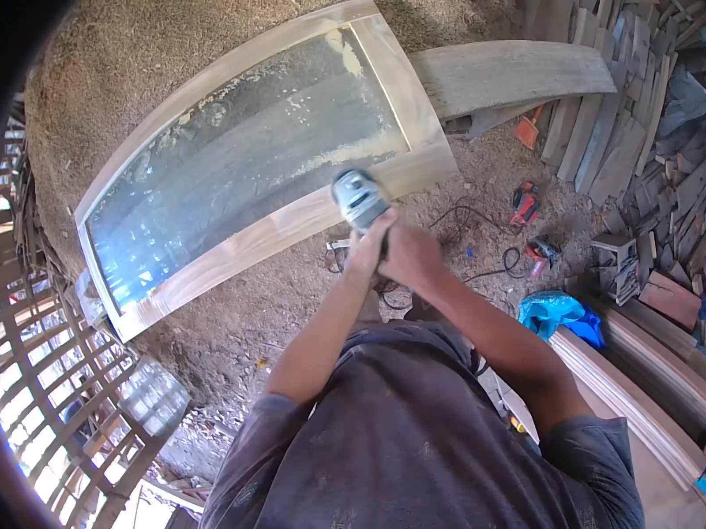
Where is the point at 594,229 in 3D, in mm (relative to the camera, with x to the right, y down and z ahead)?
(1621, -264, 1287)

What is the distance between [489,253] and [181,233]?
1399 mm

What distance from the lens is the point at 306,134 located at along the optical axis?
1.662ft

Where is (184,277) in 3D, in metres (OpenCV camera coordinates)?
(-0.420, 0.026, 0.579)

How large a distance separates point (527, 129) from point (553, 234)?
66.4 centimetres

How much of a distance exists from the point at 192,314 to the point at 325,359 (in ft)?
4.274

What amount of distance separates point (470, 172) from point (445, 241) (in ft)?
1.260

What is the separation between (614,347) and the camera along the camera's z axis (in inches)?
36.97

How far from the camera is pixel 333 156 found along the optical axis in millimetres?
512

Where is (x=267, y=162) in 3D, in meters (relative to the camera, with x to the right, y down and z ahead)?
(-0.183, -0.213, 0.524)

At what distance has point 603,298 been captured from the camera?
1266 mm

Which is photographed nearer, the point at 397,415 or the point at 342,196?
the point at 397,415

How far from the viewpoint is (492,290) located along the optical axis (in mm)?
1380

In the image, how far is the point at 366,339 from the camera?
49.6 centimetres

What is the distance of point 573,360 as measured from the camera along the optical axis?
3.792ft

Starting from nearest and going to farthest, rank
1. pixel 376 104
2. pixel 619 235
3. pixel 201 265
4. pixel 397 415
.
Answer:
pixel 397 415 < pixel 376 104 < pixel 201 265 < pixel 619 235

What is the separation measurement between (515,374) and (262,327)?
53.13 inches

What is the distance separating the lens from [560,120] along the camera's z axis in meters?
1.018

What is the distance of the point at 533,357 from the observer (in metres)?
0.280

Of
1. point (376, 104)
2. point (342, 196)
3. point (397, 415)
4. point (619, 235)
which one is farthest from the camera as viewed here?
point (619, 235)

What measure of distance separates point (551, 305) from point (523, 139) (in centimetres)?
91.4

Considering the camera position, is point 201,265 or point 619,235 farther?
point 619,235
